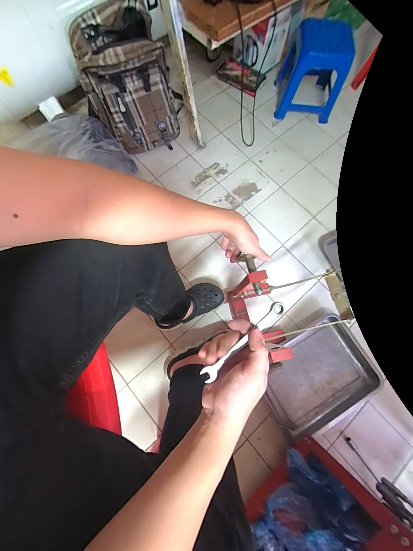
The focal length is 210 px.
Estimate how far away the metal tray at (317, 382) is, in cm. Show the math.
Opposite edges: (271, 410), (363, 350)
Real span ≈ 37.9 cm
Apparent span = √((363 − 271)² + (410 − 350)²) = 110 px
Distance = focal length × real span / apparent span = 210 × 37.9 / 110 = 72.4 cm
